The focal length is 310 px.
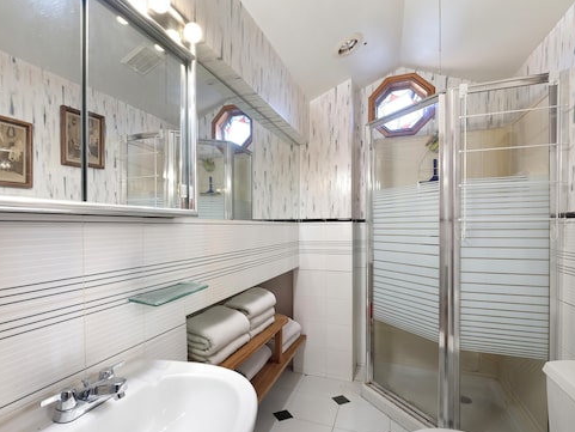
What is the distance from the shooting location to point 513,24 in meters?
1.99

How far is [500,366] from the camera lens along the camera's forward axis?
2044mm

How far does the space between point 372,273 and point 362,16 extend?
1714 millimetres

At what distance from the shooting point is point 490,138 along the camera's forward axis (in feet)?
6.36

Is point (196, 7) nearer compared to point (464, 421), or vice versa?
point (196, 7)

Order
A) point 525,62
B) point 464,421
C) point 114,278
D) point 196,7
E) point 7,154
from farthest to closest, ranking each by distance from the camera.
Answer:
point 525,62 > point 464,421 > point 196,7 > point 114,278 > point 7,154

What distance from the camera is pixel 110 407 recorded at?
712 mm

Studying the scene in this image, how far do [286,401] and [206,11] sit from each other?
7.77 ft

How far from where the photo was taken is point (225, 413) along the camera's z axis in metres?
0.77

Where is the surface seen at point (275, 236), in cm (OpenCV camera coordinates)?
(-9, 14, 214)

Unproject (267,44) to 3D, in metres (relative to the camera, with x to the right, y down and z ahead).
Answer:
(-0.13, -1.01, 1.88)

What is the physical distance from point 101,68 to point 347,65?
6.31 ft

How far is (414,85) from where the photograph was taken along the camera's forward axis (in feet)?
8.97

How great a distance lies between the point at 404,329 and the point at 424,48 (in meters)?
2.03

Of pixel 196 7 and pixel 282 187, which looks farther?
pixel 282 187

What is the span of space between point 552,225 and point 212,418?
6.29 feet

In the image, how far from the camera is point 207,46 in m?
1.29

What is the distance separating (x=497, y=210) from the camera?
6.01 feet

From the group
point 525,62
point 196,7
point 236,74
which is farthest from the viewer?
point 525,62

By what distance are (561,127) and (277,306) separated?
216cm

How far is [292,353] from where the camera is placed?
7.39 feet

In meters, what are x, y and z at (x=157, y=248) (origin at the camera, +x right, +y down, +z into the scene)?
(-0.45, 0.11, 1.04)
